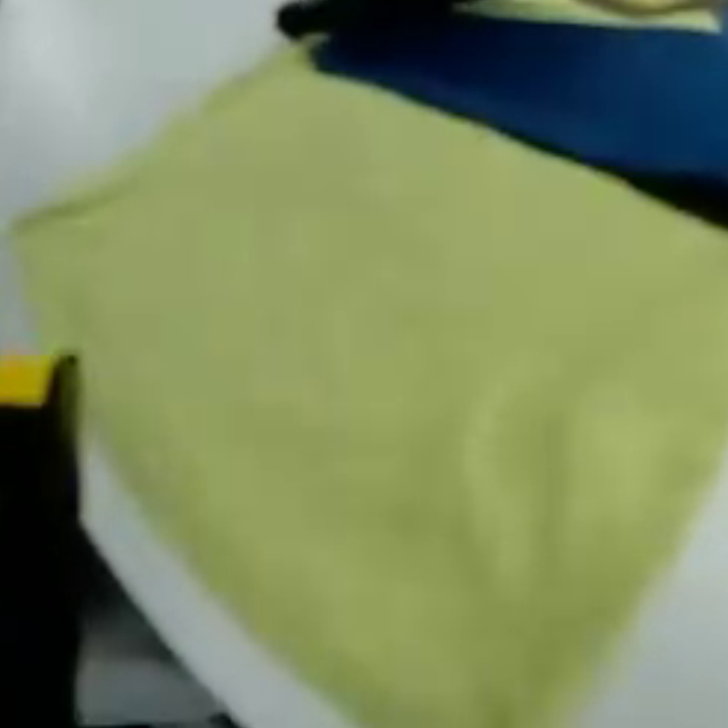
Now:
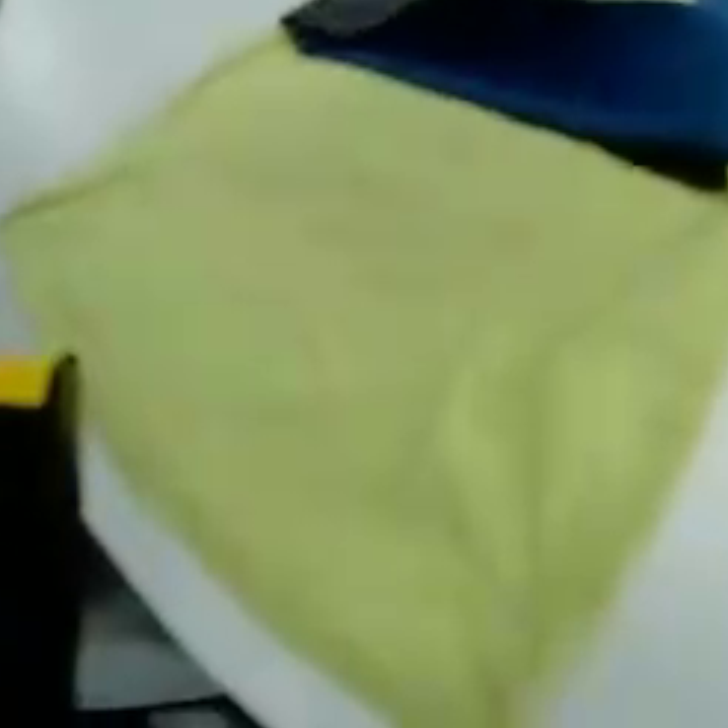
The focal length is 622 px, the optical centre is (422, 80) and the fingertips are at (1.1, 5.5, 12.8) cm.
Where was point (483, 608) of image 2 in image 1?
[492, 635]
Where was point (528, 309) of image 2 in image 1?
[543, 341]
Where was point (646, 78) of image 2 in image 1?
[666, 109]
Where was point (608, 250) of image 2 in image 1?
[626, 284]
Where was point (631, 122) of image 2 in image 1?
[651, 155]
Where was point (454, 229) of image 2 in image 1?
[468, 257]
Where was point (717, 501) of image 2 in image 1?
out of view
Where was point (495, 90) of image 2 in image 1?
[512, 116]
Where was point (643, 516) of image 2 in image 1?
[660, 551]
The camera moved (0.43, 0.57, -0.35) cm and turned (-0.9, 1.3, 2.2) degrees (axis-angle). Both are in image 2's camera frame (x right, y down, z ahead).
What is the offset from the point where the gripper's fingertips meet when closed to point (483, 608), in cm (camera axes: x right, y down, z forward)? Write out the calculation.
In image 1: (492, 635)
Lens distortion: too large to triangulate
Depth by eye ≈ 12.7 cm
Right of the camera ≈ 1.7 cm
Down from the camera ≈ 14.8 cm
Offset = (right, down, depth) - fingertips = (1.7, 14.8, 12.7) - (1.1, 5.5, 12.8) = (0.6, 9.3, -0.1) cm
Between the fingers? no
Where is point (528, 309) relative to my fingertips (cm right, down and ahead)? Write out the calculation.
In image 1: (543, 341)
Lens distortion: too large to triangulate
Depth by eye ≈ 21.5 cm
Right of the camera ≈ 3.9 cm
Down from the camera ≈ 8.4 cm
Offset = (right, down, depth) - fingertips = (3.9, 8.4, 21.5) - (1.1, 5.5, 12.8) = (2.8, 2.9, 8.7) cm
Between the fingers? no
